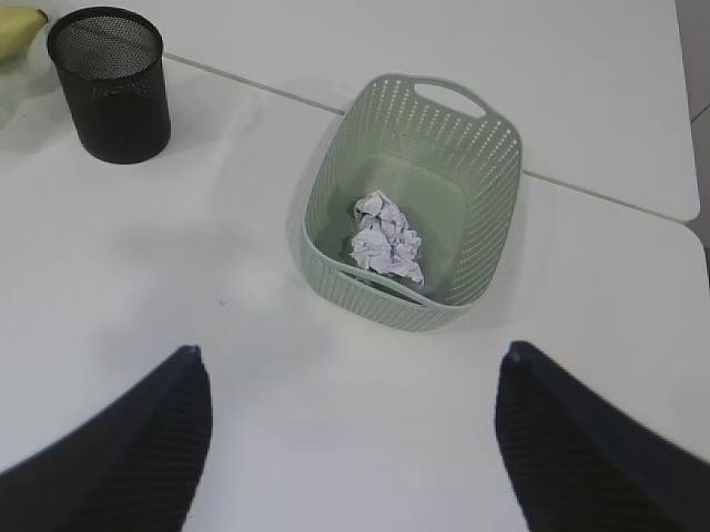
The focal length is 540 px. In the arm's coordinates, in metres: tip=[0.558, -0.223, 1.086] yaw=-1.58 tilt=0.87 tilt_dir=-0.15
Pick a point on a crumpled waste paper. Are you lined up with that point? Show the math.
Crumpled waste paper: pixel (387, 235)
Spot straight below the gripper: (271, 457)
Error right in the picture ≈ 0.085 m
Error up in the picture ≈ 0.171 m
Picture right, in the arm's axes = (cos(yaw), sin(yaw)) = (cos(-1.58), sin(-1.58)) = (-0.009, -1.000)
Picture up, in the arm's axes = (-sin(yaw), cos(yaw)) = (1.000, -0.009)
Move = error right × picture right + error up × picture up = 0.085 × (-0.009, -1.000) + 0.171 × (1.000, -0.009) = (0.170, -0.087) m
New position = tip + move = (0.558, -0.223) + (0.170, -0.087) = (0.728, -0.310) m
Length of the move = √(0.170² + (-0.087)²) = 0.191 m
Lined up (within 0.02 m)? 0.191 ≥ 0.02, so no
